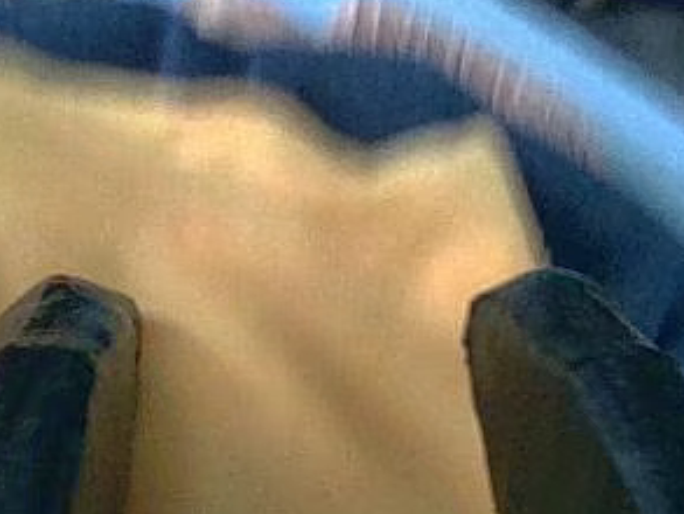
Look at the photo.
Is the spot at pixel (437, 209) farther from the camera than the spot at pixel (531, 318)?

yes

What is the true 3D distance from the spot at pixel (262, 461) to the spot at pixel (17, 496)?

4.4 centimeters

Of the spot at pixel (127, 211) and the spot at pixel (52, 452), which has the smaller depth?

the spot at pixel (52, 452)

